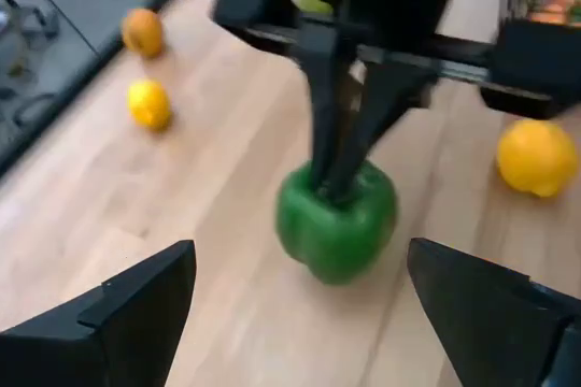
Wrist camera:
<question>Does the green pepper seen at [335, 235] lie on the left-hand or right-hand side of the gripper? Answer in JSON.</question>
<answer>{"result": "right"}</answer>
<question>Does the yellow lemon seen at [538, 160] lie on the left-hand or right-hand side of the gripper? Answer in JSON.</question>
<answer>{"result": "right"}</answer>
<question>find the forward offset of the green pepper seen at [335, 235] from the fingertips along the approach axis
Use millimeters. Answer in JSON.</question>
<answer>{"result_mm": 88}</answer>
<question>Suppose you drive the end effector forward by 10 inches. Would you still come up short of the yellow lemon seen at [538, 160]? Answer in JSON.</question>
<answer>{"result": false}</answer>
